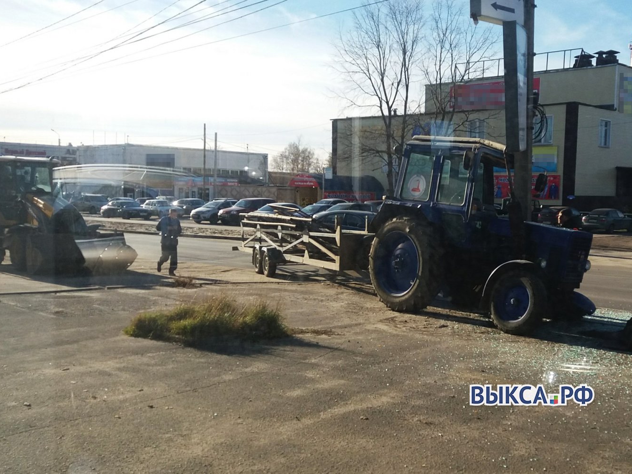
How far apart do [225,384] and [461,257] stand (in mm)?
5081

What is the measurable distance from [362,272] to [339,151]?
1474 inches

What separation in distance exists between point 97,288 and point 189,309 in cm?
470

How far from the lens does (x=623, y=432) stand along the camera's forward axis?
17.4ft

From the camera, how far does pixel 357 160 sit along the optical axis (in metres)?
49.0

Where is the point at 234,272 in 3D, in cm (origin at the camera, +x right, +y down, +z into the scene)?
(-207, 90, 1636)

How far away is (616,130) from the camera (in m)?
42.5

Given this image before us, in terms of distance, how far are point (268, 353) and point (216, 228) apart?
90.1 feet

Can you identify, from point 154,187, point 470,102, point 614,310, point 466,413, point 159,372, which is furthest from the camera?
point 154,187

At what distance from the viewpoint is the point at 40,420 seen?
5411 mm

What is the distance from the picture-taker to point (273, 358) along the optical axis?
7428 mm

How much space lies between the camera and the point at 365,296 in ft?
40.5

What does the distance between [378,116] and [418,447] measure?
34.7 meters

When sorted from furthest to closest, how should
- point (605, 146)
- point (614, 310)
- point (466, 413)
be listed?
1. point (605, 146)
2. point (614, 310)
3. point (466, 413)

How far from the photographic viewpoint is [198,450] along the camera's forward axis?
15.9 feet

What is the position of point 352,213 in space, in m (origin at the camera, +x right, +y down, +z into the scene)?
(0.90, -0.59, 16.08)

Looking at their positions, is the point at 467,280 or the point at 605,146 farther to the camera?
the point at 605,146

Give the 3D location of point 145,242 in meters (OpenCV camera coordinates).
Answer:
(-7.04, 0.23, 26.67)

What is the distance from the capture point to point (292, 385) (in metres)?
6.41

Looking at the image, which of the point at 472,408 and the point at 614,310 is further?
the point at 614,310

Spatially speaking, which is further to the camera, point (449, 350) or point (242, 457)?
point (449, 350)

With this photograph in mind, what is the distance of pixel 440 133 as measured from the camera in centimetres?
1915

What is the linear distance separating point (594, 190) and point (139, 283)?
35.8 m
